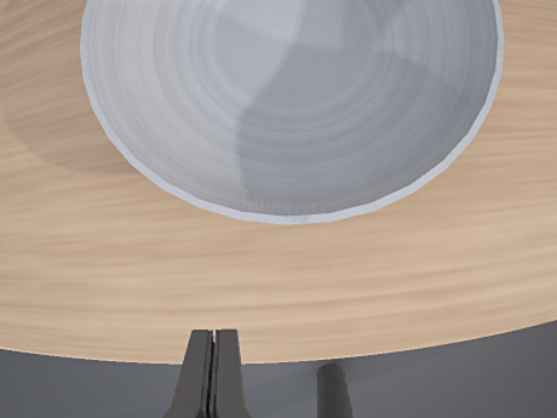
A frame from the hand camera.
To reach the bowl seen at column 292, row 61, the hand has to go right.
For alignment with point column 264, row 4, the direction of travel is right.
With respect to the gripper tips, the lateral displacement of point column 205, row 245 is 1 centimeter to the left.
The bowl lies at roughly 17 centimeters from the camera.
